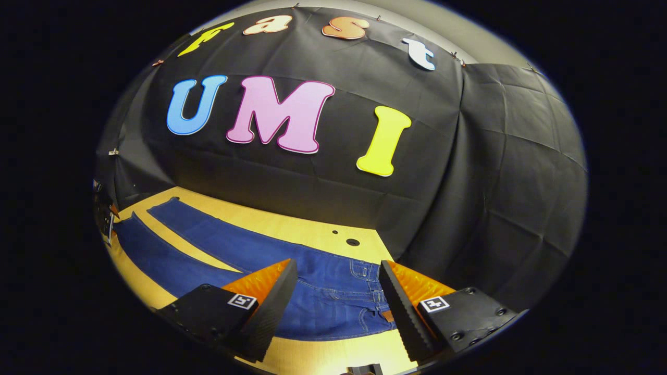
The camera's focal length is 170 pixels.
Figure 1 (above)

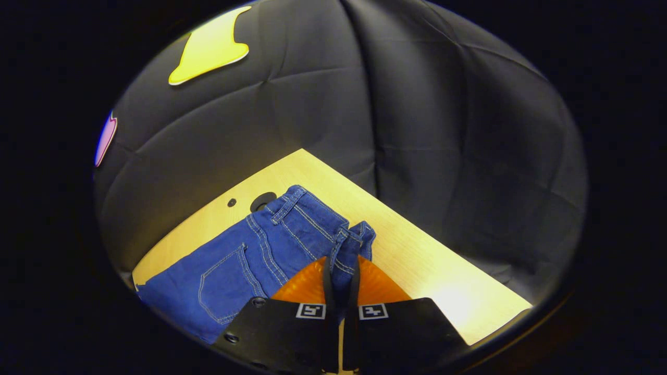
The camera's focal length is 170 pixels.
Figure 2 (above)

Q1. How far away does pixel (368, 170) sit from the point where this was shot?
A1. Roughly 544 mm from the viewpoint.

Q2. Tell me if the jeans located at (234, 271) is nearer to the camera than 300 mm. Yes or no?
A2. Yes

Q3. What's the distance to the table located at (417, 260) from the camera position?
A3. It's about 137 mm away.

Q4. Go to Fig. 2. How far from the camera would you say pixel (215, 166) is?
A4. About 281 mm.

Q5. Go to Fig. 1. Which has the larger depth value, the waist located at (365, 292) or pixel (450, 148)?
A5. That's pixel (450, 148).

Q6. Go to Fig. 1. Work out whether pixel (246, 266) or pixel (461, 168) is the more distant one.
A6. Pixel (461, 168), I'd say.

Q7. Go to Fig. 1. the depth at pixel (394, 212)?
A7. The camera is 731 mm from pixel (394, 212).

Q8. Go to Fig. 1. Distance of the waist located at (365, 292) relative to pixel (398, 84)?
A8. Straight line: 821 mm.

